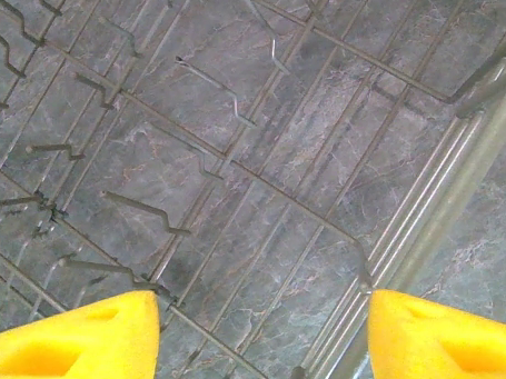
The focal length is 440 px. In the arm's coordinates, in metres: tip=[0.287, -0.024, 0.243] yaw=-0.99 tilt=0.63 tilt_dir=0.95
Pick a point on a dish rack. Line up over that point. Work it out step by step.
Dish rack: at (228, 100)
Spot straight below the gripper: (339, 238)
Gap right in the image ~ -0.087 m
Gap up in the image ~ 0.105 m
Image right, in the arm's axes = (cos(yaw), sin(yaw)) = (cos(-0.99), sin(-0.99)) = (0.549, -0.836)
Image up, in the arm's axes = (-sin(yaw), cos(yaw)) = (0.836, 0.549)
Move = gap right * image right + gap up * image up = -0.087 * (0.549, -0.836) + 0.105 * (0.836, 0.549) = (0.040, 0.130) m
Target = tip + move = (0.287, -0.024) + (0.040, 0.130) = (0.327, 0.106) m
Length of the move = sqrt(0.040**2 + 0.130**2) = 0.136 m
Already lined up (within 0.02 m)? 0.136 >= 0.02, so no
